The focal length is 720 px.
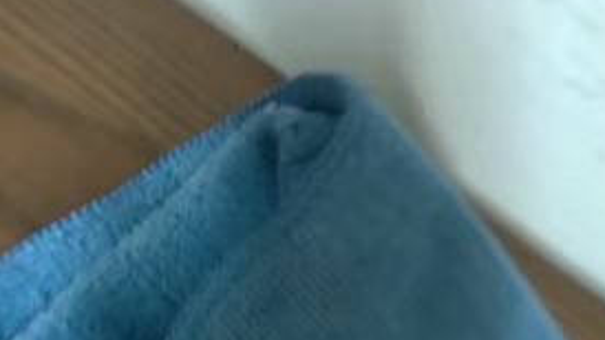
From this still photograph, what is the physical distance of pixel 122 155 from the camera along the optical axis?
11.33 inches

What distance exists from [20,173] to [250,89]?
0.106 meters

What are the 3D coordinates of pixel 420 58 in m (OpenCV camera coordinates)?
(0.053, -0.050, 0.333)

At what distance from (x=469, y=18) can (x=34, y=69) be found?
0.585ft

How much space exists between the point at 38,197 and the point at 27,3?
0.084 m

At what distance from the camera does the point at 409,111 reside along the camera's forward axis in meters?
0.360

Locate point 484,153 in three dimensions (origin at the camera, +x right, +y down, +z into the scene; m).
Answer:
(0.089, -0.008, 0.357)

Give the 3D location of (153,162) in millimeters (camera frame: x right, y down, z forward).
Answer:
(-61, -3, 292)

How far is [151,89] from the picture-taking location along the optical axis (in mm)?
303

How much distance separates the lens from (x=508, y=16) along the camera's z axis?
29.7 cm

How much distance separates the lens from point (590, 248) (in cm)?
37.0

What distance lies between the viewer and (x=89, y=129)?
287mm

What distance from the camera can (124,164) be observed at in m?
0.287

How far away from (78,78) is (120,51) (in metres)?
0.022

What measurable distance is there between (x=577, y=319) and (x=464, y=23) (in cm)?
16.1

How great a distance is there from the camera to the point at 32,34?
291 mm

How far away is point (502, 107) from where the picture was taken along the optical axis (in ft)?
1.093
